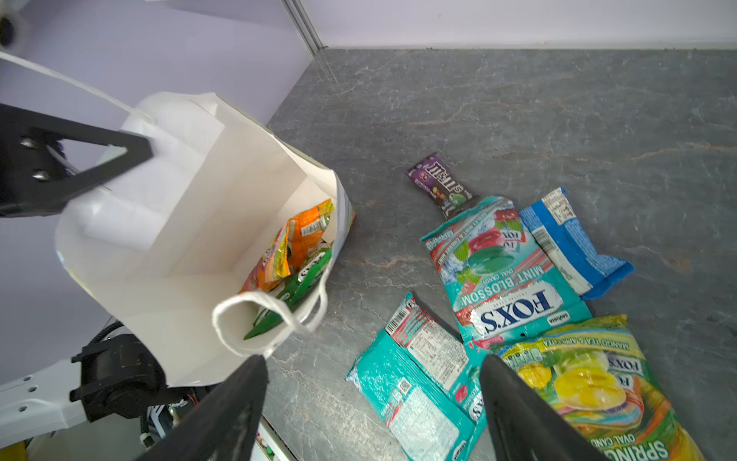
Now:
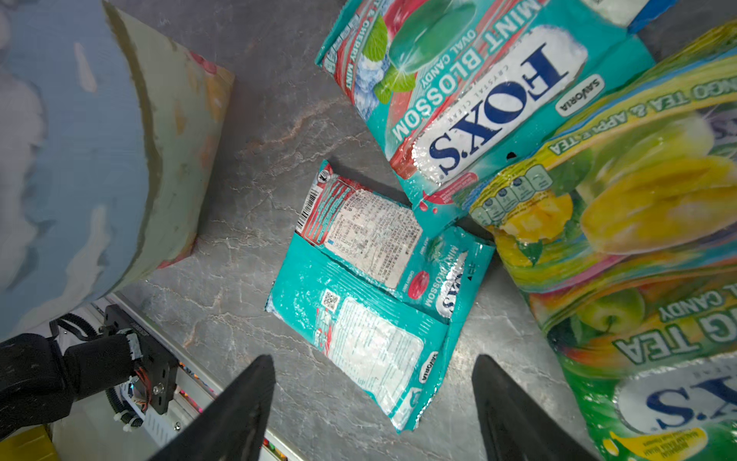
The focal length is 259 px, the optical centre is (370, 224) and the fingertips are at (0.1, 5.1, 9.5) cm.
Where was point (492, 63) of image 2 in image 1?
[519, 288]
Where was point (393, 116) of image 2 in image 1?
[464, 291]
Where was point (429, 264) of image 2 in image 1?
[469, 382]
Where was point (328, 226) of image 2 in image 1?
[411, 337]
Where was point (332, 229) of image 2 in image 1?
[414, 340]
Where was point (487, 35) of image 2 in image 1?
[518, 274]
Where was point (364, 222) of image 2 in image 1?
[435, 343]
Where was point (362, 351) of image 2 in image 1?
[418, 426]
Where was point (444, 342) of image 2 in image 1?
[470, 436]
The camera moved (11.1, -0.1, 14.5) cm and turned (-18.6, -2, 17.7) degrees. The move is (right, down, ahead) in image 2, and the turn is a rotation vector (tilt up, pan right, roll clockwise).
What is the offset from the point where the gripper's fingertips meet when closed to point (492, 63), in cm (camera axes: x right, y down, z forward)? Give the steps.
Match in image 1: (519, 288)
Lens distortion: small, but non-square pixels can throw off triangulation
Depth ≈ 14.1 cm
Right of the camera ≈ 6.7 cm
Down from the camera ≈ -8.2 cm
Offset = (right, down, depth) - fingertips = (6.7, -8.2, 14.1) - (0.1, 5.1, 9.5) = (6.6, -13.3, 4.6) cm
Between the fingers? no
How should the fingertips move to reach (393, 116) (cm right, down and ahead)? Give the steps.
Match in image 1: (464, 291)
Lens distortion: small
Without the rotation = (464, 291) rotated by (18.6, 2, -17.7) degrees = (476, 174)
Shift in x = 476 - 393 = 83 px
Pixels from centre = 476 - 370 = 106 px
Depth = (focal length × move right - pixels from centre × move ahead) / shift = (259 × 11.1 - 106 × 14.5) / 83 = (2874.9 - 1537) / 83 = 1337.9 / 83 = 16.1 cm
Right of the camera ≈ 1.4 cm
Down from the camera ≈ -6.2 cm
Offset = (right, down, depth) - fingertips = (1.4, -6.2, 16.1) - (0.1, 5.1, 9.5) = (1.3, -11.3, 6.6) cm
Between the fingers? no
